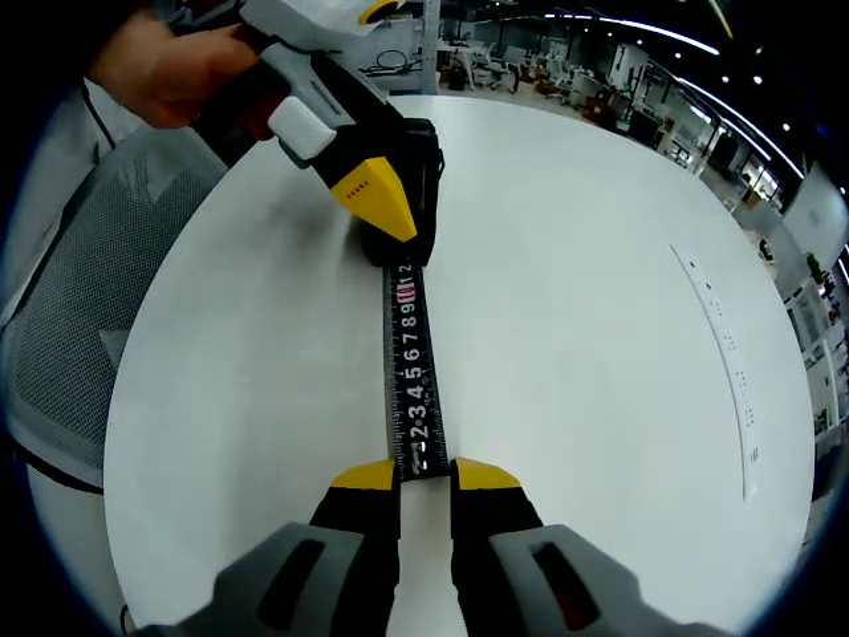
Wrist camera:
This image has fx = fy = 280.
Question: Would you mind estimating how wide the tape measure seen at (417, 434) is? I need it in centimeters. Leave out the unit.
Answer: 2.4

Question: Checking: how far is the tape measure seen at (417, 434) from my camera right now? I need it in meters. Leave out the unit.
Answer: 0.121

